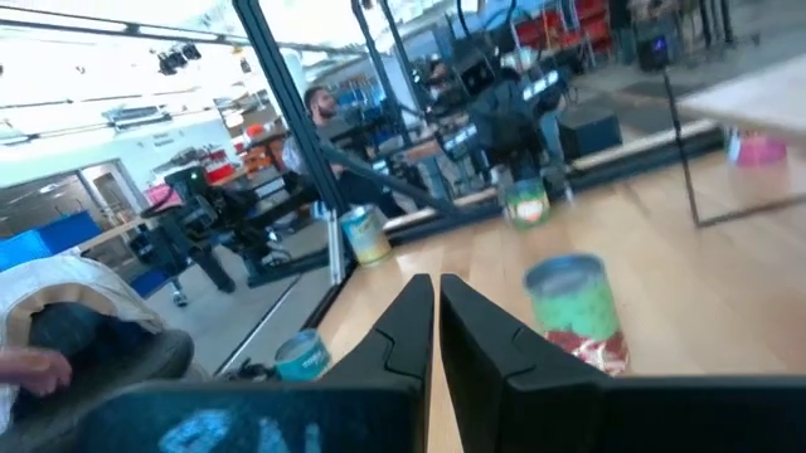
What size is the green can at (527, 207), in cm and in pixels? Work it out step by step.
True size ≈ 7.8 cm
Endpoints: (522, 180), (531, 227)
Apparent size = sqrt((531 - 522)^2 + (227 - 180)^2) = 48 px
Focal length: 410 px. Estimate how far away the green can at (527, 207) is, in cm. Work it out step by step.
Distance = focal length * true size / apparent size = 410 * 7.8 / 48 = 66.6 cm
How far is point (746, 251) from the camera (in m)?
0.390
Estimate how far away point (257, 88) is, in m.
4.575
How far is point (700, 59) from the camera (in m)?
3.850
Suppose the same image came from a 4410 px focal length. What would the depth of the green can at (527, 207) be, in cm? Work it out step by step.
Distance = focal length * true size / apparent size = 4410 * 7.8 / 48 = 716.6 cm
